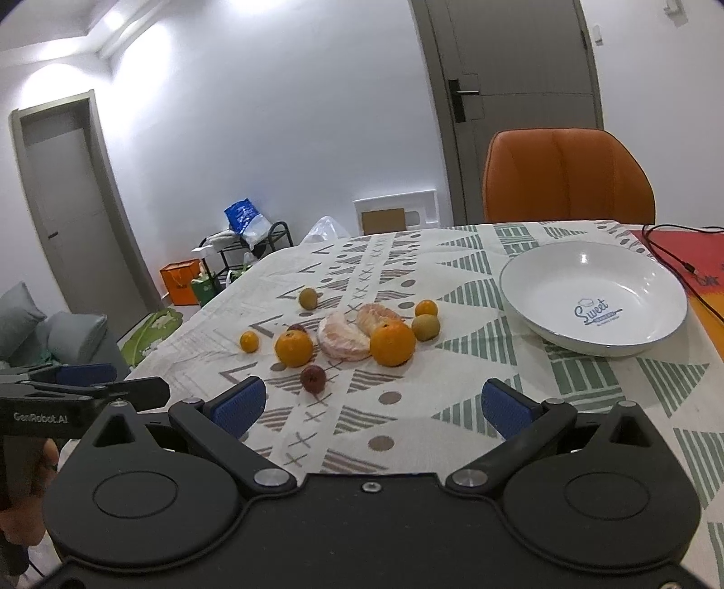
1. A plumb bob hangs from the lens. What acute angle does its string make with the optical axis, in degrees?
62
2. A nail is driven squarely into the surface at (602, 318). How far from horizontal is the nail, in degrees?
89
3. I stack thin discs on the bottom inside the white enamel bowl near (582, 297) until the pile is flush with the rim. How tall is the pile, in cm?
3.3
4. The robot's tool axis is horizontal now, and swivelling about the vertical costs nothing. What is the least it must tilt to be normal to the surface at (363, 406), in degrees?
90
